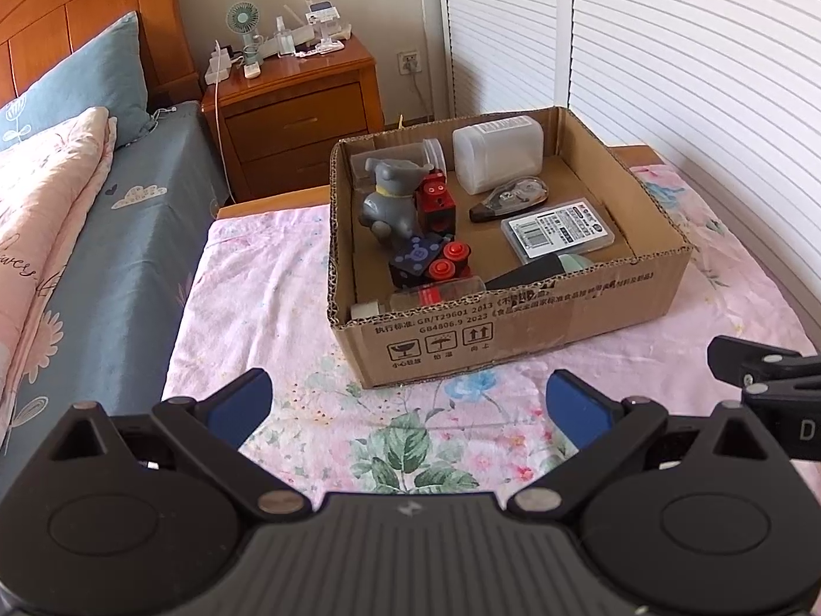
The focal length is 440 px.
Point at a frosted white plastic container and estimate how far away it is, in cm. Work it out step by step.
Position in the image: (496, 155)
Edges: (493, 121), (505, 182)
Size in the image = √((505 − 493)² + (182 − 121)²) = 62 px
Actual size ≈ 6.1 cm
Depth = focal length × actual size / size in the image = 440 × 6.1 / 62 = 43.3 cm
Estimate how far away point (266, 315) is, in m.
0.367
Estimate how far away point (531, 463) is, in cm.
24.9
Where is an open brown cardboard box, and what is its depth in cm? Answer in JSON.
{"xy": [507, 327], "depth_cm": 27.6}
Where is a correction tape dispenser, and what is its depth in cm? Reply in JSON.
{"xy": [511, 196], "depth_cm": 40.1}
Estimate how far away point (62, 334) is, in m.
0.489
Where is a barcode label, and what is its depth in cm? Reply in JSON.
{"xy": [558, 231], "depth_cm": 35.3}
